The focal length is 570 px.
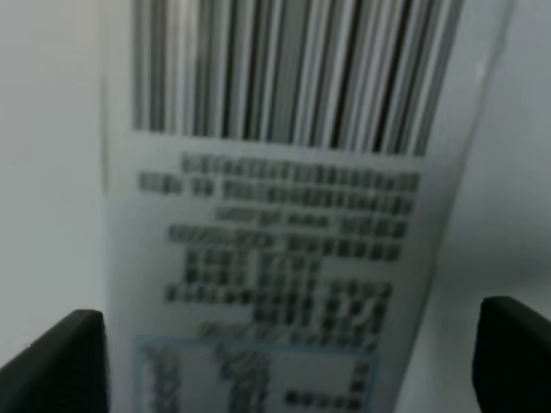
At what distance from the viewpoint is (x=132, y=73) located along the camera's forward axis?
0.059m

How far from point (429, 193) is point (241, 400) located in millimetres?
38

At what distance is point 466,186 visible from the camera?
0.128 metres

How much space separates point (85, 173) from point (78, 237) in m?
0.017

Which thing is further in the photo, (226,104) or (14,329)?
(14,329)

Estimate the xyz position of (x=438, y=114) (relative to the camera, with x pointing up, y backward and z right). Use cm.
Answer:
(1.0, -6.0, 1.7)

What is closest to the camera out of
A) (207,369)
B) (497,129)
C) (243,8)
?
(243,8)

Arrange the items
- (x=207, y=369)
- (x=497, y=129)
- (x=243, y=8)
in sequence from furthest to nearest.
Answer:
(x=497, y=129)
(x=207, y=369)
(x=243, y=8)

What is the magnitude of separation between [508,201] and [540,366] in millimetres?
45

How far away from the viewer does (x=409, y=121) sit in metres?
0.061

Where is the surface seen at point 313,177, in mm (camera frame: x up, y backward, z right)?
(3, -64, 4)

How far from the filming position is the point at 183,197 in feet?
0.213

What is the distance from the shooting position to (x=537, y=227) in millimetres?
132

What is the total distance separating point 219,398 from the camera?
7.9cm

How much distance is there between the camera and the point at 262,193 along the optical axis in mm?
65

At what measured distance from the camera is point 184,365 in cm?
7.6

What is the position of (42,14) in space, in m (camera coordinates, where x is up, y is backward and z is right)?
(0.038, -0.117, -0.047)

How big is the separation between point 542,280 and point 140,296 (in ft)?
0.342

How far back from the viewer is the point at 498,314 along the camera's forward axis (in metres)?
0.109

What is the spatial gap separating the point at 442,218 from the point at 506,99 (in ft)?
0.214

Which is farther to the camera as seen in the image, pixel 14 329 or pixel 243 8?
pixel 14 329
